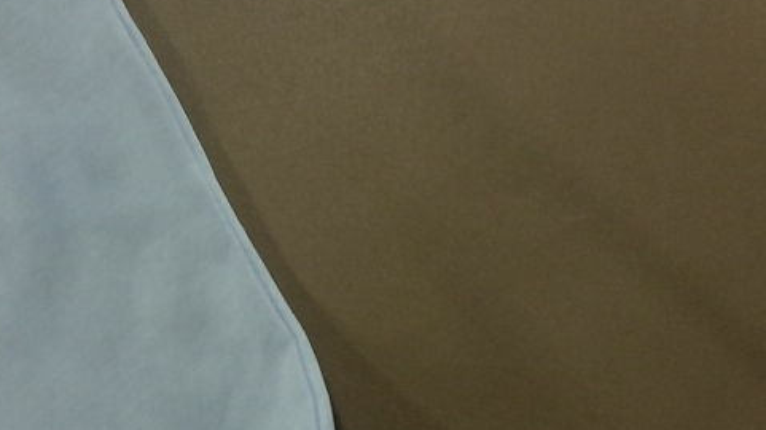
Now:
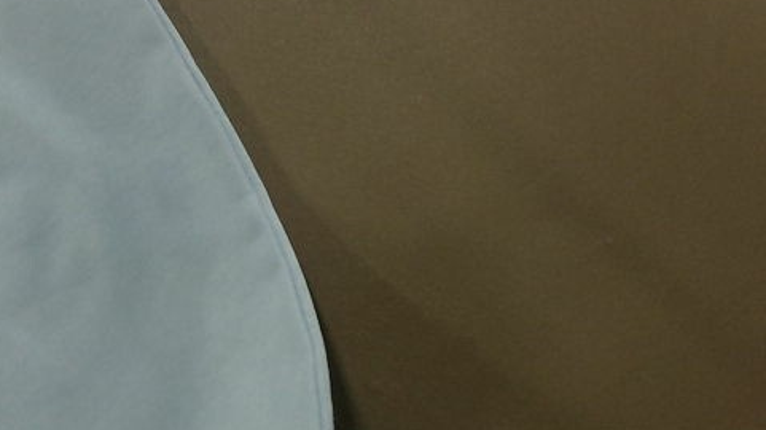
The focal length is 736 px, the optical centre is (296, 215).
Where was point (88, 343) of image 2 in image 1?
[2, 326]
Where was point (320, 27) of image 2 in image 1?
out of view
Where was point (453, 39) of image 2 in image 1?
out of view
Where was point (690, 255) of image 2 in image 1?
[670, 233]
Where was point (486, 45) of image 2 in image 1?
[451, 2]
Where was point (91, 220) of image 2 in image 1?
[9, 189]
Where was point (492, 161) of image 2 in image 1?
[456, 128]
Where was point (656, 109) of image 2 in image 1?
[635, 73]
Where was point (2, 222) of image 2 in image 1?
out of view
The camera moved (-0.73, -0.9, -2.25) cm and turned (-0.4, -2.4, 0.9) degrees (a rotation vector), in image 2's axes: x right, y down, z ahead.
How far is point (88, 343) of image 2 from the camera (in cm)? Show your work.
In image 1: (2, 326)
Lens distortion: small
Corrected for the turn = (2, 326) rotated by (0.4, 2.4, -0.9) degrees = (39, 323)
Shift in x = 39 - 88 = -49 px
Pixels from centre = 39 - 296 = -257 px
Depth = (focal length * move right - pixels from centre * move ahead) / shift = (736 * (-0.73) - (-257) * (-2.25)) / (-49) = (-537.28 - 578.25) / (-49) = -1115.53 / (-49) = 22.8 cm
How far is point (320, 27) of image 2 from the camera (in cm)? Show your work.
In image 1: out of view, so can't triangulate
Estimated depth: about 23.3 cm
